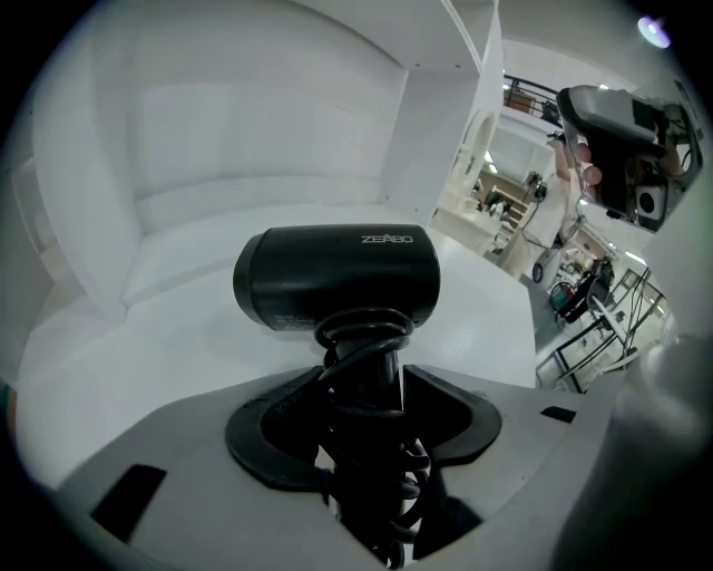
Does the point at column 322, row 189 appear deeper in the image than the point at column 220, row 274?
[A] Yes
[B] No
Answer: [A] Yes
Between the point at column 430, row 342 and the point at column 322, row 189, what's the distance?
[A] 193 millimeters
[B] 467 millimeters
[C] 124 millimeters
[D] 300 millimeters
Answer: [B] 467 millimeters
Estimate the extra distance from the camera to the point at column 430, row 342 compared with the point at column 216, row 364.
[A] 47 millimeters
[B] 94 millimeters
[C] 33 millimeters
[D] 67 millimeters
Answer: [D] 67 millimeters
What's the camera depth reading for the point at column 401, row 161?
[A] 733 millimeters
[B] 480 millimeters
Answer: [B] 480 millimeters
What's the z-distance of the point at column 248, row 206 from the camera?
[A] 328 millimeters
[B] 206 millimeters
Answer: [A] 328 millimeters
What distance separates the point at column 279, row 173 from the camera?
[A] 340 millimeters
[B] 163 millimeters
[C] 79 millimeters
Answer: [A] 340 millimeters
